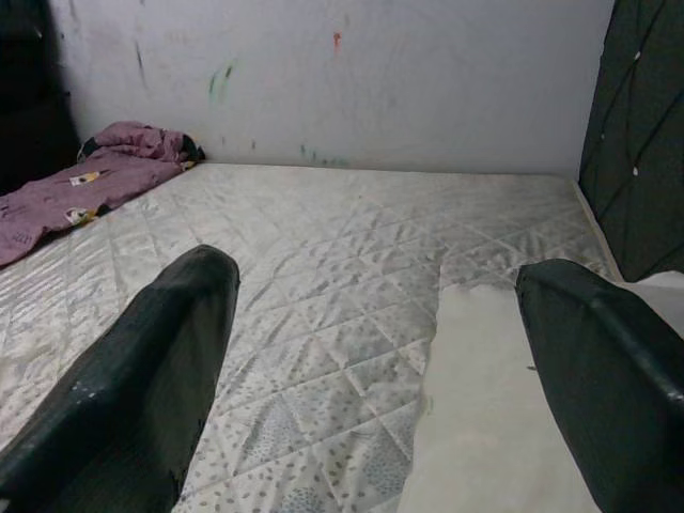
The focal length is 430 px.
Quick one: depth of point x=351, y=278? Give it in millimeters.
855 mm
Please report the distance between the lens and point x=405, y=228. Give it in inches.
40.5 in
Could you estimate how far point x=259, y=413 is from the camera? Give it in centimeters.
58.2 cm
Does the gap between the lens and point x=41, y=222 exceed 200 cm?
no
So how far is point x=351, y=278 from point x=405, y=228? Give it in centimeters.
24.4 cm
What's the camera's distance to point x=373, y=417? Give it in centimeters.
56.8 cm
